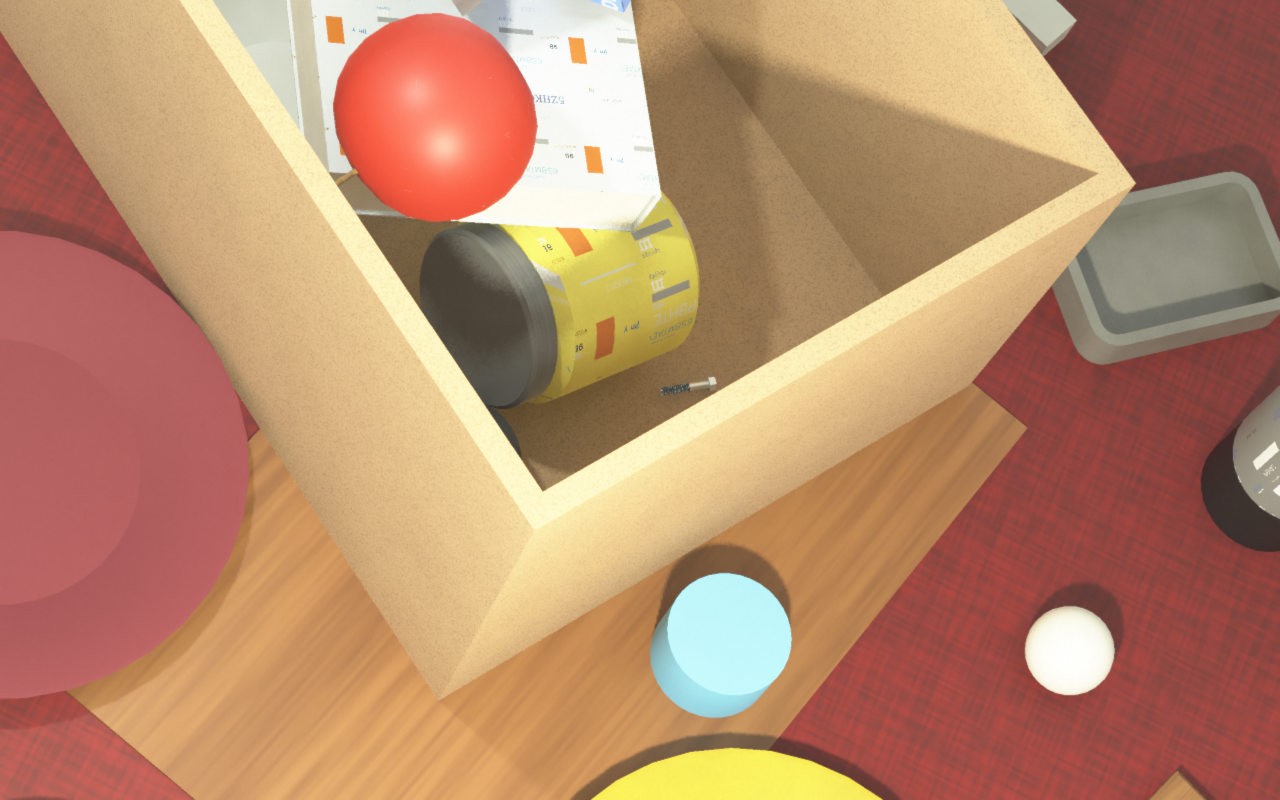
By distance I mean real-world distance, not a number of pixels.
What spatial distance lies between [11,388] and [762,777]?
367 millimetres

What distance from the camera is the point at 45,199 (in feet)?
4.81

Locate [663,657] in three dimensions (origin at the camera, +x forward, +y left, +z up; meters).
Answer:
(1.427, -0.010, -0.112)

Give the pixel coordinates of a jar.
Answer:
(558, 302)

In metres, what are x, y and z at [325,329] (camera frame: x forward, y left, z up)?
(1.310, 0.126, 0.028)

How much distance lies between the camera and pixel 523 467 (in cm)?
122.8

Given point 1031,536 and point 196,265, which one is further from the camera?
point 1031,536

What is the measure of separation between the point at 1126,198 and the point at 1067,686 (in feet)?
0.82

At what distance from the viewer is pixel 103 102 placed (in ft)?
4.64

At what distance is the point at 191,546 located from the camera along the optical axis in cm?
140.5

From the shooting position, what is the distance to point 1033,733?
1476mm

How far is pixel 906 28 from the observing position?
140.5 cm

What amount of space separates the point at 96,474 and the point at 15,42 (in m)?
0.21

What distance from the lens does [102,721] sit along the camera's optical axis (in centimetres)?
138.3

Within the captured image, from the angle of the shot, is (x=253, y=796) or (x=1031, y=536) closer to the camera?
(x=253, y=796)

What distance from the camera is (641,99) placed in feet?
4.62

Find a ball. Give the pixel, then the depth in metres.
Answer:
(1069, 650), 1.453 metres

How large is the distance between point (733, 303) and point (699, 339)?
0.084ft
